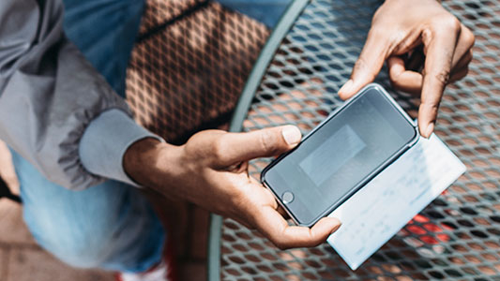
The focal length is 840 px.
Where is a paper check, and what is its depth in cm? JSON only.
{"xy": [393, 199], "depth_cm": 78.0}
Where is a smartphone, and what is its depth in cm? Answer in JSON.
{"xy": [340, 155], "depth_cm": 76.3}
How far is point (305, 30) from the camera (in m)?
0.945
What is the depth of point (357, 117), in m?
0.765
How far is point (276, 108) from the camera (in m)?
0.926
